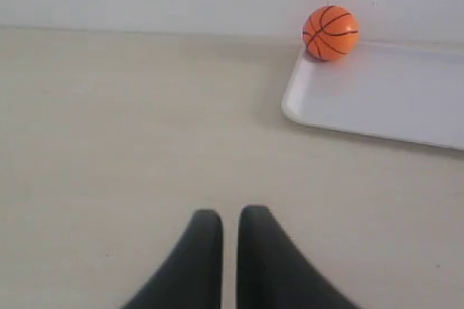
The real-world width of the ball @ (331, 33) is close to 59 millimetres.
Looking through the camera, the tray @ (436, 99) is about 555 millimetres away.
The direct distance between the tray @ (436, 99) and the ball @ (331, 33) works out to 128 millimetres.
